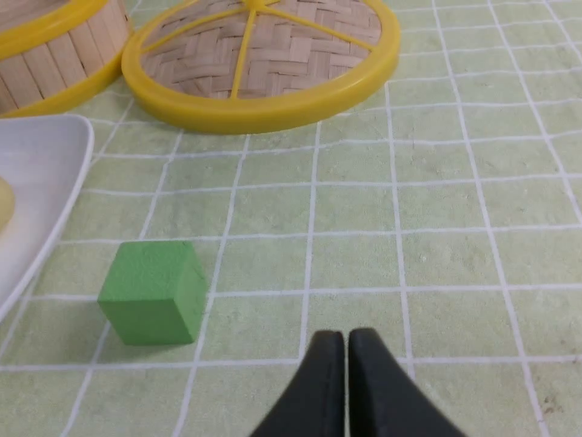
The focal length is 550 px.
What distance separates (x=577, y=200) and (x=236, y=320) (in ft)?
0.608

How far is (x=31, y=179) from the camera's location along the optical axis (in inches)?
13.36

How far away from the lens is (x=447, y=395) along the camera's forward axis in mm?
219

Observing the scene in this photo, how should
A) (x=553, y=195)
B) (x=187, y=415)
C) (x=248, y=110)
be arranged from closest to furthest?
(x=187, y=415), (x=553, y=195), (x=248, y=110)

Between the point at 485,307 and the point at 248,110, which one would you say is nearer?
the point at 485,307

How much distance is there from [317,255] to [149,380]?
0.099m

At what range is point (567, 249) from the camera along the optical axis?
26.0cm

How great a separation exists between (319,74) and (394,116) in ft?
0.186

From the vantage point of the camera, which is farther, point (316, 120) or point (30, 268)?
point (316, 120)

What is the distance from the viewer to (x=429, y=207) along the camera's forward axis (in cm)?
29.2

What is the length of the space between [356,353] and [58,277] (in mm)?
233

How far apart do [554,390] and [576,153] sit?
153mm

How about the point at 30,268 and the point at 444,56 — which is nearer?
the point at 30,268

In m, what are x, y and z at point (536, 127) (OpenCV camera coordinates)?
(0.148, -0.055, 0.328)

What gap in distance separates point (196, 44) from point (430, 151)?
7.17 inches

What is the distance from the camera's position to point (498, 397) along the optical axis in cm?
21.4

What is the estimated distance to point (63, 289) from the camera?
0.932ft

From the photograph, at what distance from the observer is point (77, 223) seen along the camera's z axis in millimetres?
317

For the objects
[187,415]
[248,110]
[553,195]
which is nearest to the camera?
[187,415]

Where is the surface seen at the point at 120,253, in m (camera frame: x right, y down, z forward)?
(-0.075, 0.015, 0.244)

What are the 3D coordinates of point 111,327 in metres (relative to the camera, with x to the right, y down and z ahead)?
(-0.085, 0.052, 0.264)

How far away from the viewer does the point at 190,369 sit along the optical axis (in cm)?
24.2

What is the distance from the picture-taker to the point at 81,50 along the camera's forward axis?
39.2 cm
